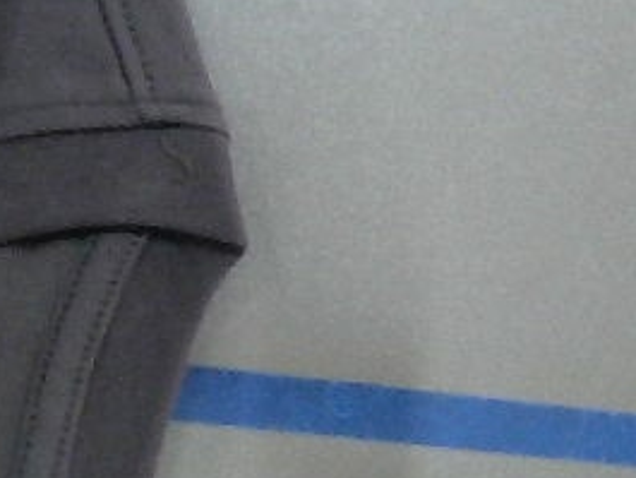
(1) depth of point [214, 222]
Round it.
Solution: 18 centimeters.
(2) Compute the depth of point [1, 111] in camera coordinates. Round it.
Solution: 18 centimeters.
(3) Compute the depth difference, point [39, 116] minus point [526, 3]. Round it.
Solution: -3 centimeters.
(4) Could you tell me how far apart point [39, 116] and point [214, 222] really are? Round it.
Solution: 3 centimeters.
